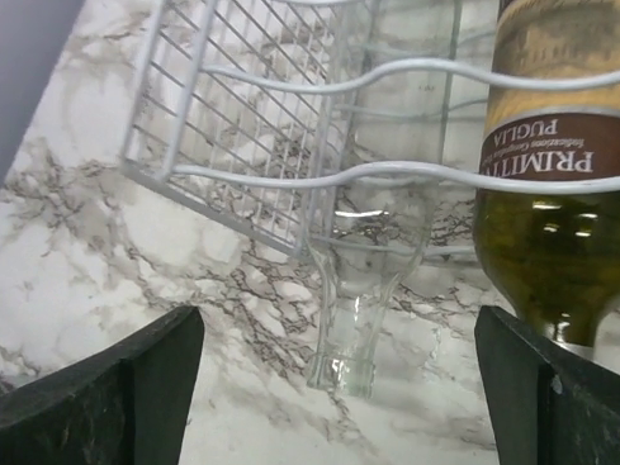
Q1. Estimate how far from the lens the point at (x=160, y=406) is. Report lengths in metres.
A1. I'd estimate 0.120 metres.

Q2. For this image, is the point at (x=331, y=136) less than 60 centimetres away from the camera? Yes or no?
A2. Yes

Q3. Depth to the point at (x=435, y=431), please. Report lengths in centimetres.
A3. Estimated at 25.8 centimetres.

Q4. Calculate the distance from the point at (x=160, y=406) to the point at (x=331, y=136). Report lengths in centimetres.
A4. 24.5 centimetres or so.

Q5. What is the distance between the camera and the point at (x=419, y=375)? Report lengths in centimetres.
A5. 27.1 centimetres.

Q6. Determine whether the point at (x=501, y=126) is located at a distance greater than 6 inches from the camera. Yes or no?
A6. Yes

